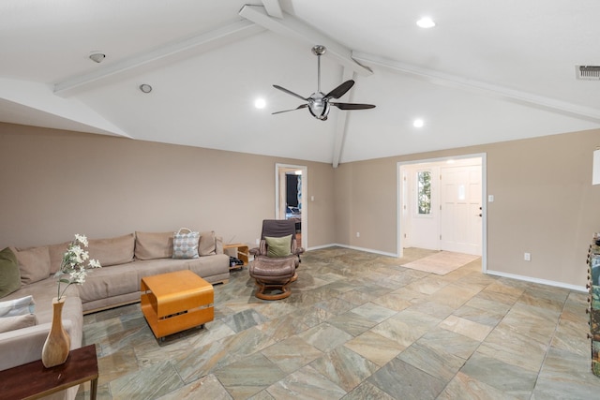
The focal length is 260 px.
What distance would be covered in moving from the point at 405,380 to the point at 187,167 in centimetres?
448

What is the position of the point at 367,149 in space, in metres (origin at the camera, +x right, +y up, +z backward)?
(1.57, 1.18, -6.15)

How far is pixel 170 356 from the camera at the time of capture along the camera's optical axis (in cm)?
234

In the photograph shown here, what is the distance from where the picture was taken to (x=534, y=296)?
11.9ft

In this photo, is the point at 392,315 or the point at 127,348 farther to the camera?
the point at 392,315

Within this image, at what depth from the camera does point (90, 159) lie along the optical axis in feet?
12.8

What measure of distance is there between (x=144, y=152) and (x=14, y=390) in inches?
149

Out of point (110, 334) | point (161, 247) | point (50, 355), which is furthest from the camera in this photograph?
point (161, 247)

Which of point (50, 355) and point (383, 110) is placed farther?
point (383, 110)

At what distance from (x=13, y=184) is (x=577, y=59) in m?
6.31

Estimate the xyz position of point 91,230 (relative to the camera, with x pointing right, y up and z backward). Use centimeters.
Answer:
(-311, -46, -392)

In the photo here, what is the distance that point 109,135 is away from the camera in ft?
13.2

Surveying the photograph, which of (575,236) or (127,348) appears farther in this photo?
(575,236)

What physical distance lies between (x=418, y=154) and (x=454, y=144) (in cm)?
72

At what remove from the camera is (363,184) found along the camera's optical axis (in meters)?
6.59

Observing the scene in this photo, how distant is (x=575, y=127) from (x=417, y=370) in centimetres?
417

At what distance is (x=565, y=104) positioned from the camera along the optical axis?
3.30 m

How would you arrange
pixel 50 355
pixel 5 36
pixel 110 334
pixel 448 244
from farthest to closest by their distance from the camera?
pixel 448 244, pixel 110 334, pixel 5 36, pixel 50 355

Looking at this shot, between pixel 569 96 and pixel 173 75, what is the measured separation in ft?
15.9

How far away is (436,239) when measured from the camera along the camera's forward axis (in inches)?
263

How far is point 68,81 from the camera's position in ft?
9.89

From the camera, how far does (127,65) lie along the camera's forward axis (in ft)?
9.46

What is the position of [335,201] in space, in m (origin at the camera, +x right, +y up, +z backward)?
(0.98, -0.05, -7.30)
